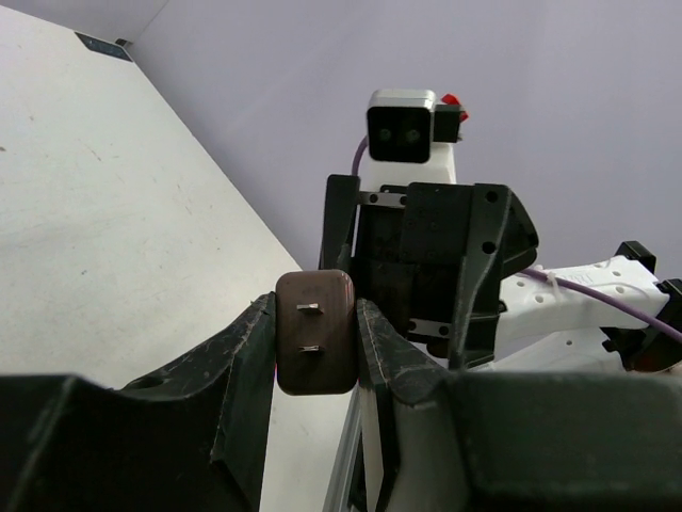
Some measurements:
Taking the point at (31, 234) as the reference, the point at (664, 169) is farther away by 30 cm.
Checking the point at (485, 305) against the point at (577, 160), the one with less depth is the point at (485, 305).
Depth-wise, of the point at (438, 321) and the point at (50, 225), the nearer is the point at (438, 321).
The point at (156, 163) sits 59 cm from the camera.
The vector from the point at (438, 321) to the point at (50, 225) has a length of 35 cm.
The real-world distance between the point at (485, 305) and the point at (31, 234) is approximately 37 cm.
A straight line from the point at (156, 163) to the point at (577, 160) would be 66 cm long.
